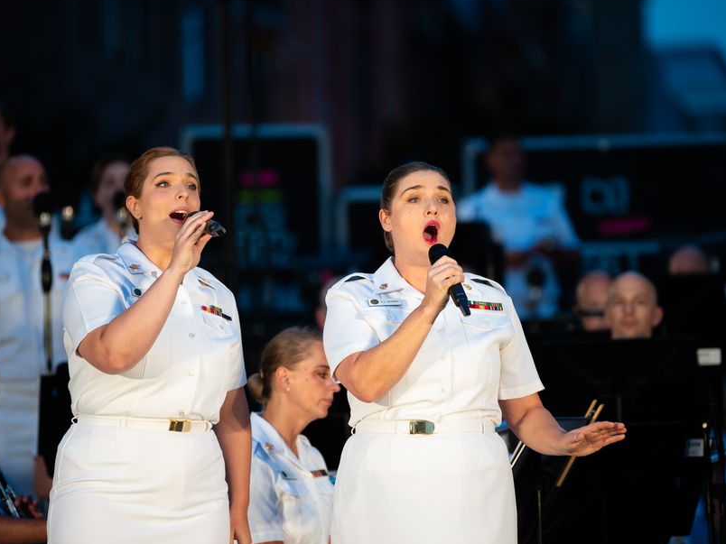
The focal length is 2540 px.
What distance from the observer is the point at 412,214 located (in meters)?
7.41

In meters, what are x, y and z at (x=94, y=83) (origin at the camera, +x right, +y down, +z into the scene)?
(-3.06, -2.15, 28.90)

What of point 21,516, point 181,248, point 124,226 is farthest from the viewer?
point 124,226

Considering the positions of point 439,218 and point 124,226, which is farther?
point 124,226

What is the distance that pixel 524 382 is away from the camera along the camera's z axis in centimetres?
769

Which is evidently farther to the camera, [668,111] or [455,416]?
[668,111]

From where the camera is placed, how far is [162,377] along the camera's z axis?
6995 millimetres

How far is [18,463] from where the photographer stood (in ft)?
39.5

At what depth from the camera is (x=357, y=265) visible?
58.9ft

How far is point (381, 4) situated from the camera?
2204 inches

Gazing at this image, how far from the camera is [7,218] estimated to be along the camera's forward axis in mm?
12770

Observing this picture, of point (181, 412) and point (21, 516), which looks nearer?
point (181, 412)

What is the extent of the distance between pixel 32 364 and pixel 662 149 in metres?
9.90

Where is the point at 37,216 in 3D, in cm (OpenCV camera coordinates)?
(-158, -27, 1234)

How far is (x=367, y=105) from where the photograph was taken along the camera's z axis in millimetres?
55375

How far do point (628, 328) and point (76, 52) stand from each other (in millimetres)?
15842

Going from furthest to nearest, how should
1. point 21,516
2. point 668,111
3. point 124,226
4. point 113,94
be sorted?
point 668,111, point 113,94, point 124,226, point 21,516

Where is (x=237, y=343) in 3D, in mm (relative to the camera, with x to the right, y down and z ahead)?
(-372, 211, 7495)

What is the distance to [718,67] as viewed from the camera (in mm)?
60673

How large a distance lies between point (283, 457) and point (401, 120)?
139ft

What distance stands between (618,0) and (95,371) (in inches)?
1837

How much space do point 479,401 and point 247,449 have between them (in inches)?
35.4

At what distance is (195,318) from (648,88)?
156 ft
